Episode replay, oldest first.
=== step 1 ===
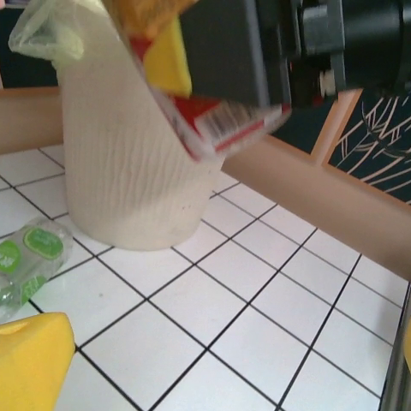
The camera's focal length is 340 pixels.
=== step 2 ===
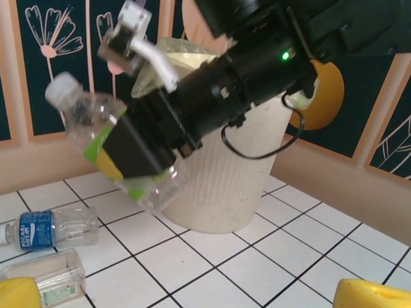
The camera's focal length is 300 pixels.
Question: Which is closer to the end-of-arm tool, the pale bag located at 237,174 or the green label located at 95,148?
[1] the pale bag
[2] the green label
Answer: 2

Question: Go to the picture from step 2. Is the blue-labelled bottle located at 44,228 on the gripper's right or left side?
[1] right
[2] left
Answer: 2

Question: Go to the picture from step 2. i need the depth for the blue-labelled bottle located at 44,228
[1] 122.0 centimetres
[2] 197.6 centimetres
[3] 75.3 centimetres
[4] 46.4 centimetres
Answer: 4

